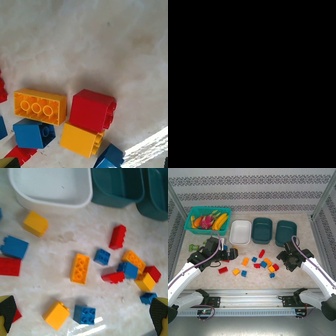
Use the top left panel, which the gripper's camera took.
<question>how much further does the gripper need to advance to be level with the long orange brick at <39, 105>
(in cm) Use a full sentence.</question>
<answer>Depth-wise, along the approach, the long orange brick at <39, 105> lies in front of the fingers by 12.5 centimeters.</answer>
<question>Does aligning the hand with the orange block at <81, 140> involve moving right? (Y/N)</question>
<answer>N</answer>
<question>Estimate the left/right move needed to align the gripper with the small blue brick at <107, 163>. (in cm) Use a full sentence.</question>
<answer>The horizontal offset in the image from the tool tip to the small blue brick at <107, 163> is 1.7 centimeters right.</answer>
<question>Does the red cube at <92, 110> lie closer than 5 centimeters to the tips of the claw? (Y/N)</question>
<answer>N</answer>
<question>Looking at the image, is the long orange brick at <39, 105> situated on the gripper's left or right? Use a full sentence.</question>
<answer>The side of the gripper that the long orange brick at <39, 105> is on is the left.</answer>
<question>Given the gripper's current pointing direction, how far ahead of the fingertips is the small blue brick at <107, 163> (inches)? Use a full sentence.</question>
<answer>The gripper's remaining advance to be level with the small blue brick at <107, 163> is 3.2 inches.</answer>
